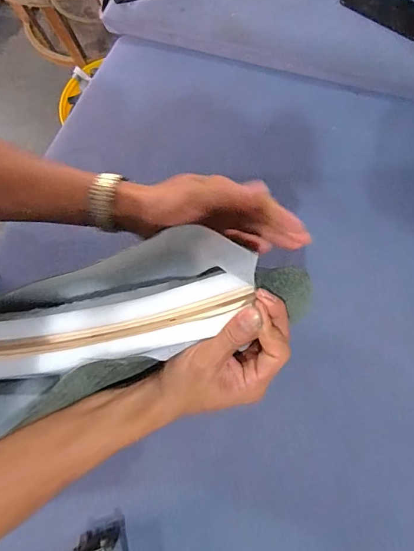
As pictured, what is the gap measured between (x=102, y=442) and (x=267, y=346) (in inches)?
6.16

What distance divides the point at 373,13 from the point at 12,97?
1638 millimetres

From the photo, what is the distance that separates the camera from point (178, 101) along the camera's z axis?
631 mm

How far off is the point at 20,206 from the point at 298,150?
401mm

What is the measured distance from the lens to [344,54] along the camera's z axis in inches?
21.84

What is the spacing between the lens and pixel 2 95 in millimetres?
1658

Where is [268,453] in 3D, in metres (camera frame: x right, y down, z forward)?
(0.086, 0.215, 0.551)

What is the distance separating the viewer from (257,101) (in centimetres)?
59.1

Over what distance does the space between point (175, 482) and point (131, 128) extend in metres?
0.520

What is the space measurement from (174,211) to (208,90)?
15.72 inches

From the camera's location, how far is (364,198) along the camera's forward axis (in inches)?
21.85

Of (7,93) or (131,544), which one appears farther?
(7,93)

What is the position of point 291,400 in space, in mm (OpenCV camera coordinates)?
(117, 154, 549)

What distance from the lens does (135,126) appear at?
2.108 feet

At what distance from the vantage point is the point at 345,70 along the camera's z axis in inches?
21.98

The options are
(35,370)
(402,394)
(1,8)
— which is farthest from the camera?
(1,8)

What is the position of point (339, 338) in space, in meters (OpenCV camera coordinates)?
(0.183, 0.077, 0.532)

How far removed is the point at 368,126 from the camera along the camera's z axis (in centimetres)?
55.7

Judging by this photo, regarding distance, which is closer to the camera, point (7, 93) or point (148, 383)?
point (148, 383)

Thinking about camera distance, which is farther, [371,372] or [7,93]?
[7,93]

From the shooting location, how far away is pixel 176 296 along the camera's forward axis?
36.0 cm

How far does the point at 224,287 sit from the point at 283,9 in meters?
0.528

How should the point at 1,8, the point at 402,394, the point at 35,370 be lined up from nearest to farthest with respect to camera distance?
the point at 35,370
the point at 402,394
the point at 1,8
